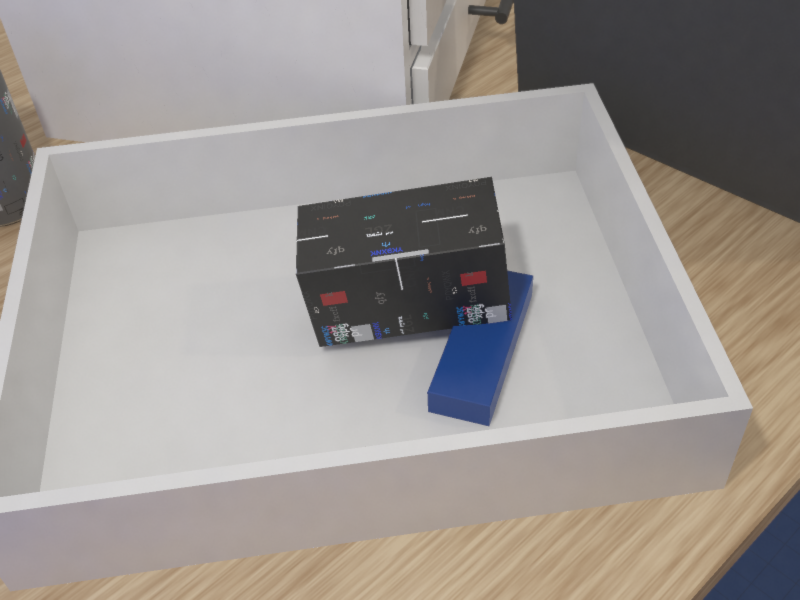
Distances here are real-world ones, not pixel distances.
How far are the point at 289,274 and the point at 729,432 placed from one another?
1.043ft

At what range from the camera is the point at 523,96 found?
689 millimetres

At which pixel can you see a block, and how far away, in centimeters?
(479, 361), 58.6 centimeters

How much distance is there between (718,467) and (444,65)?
0.383m

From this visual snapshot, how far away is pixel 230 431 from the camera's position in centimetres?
58.4

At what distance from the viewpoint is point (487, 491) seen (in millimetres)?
512

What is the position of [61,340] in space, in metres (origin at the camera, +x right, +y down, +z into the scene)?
(-0.227, 0.027, 0.641)

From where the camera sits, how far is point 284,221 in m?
0.716

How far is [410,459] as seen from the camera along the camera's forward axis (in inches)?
18.95

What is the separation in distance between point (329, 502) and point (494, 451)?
0.091 m

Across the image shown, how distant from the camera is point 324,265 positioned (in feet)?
1.859

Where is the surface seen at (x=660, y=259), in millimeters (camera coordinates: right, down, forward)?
(156, -24, 573)

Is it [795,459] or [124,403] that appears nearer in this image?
[795,459]

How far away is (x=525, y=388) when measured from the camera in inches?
23.47

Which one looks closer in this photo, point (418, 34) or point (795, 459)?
point (795, 459)

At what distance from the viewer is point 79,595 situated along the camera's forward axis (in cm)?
51.6

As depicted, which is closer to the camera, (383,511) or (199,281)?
(383,511)

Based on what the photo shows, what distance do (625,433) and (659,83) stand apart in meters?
0.309
